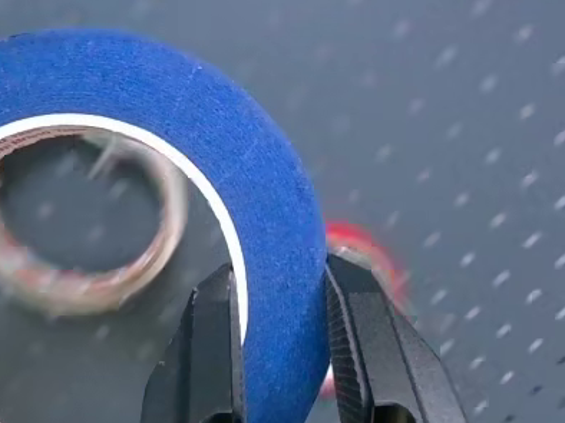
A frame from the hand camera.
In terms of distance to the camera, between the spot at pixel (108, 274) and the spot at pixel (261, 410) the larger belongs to the spot at pixel (108, 274).
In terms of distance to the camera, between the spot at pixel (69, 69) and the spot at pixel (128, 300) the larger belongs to the spot at pixel (128, 300).
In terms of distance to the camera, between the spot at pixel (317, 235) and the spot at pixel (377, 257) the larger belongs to the spot at pixel (377, 257).
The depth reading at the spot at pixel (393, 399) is 9 centimetres.
